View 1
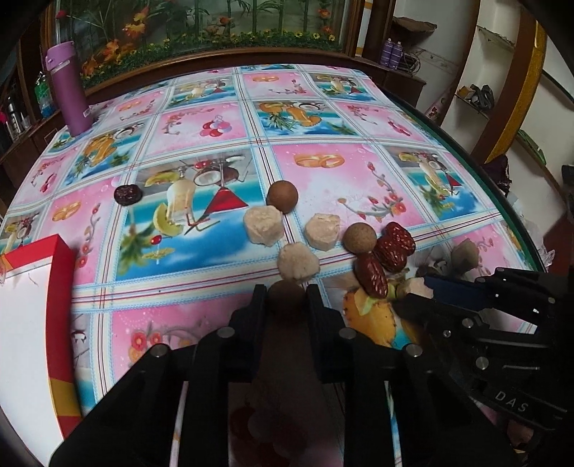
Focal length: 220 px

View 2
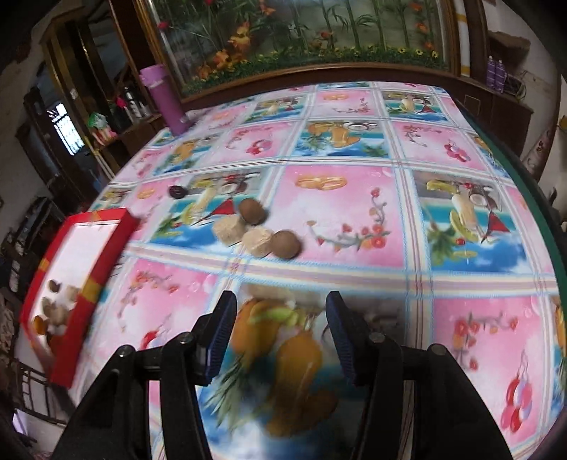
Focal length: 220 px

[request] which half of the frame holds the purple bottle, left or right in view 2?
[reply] left
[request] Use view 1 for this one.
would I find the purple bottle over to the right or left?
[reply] right
